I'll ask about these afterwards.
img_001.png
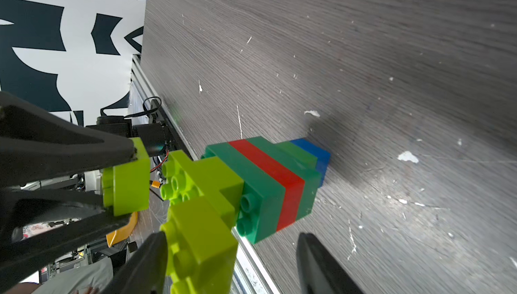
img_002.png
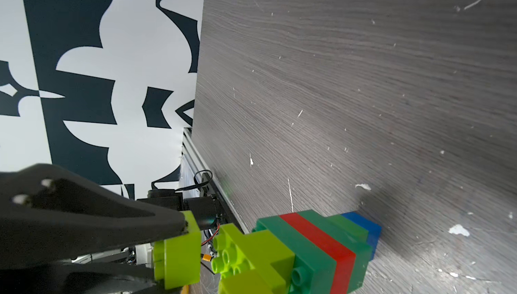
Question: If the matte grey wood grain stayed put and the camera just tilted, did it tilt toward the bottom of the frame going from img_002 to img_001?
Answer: yes

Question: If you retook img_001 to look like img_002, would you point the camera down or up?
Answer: up

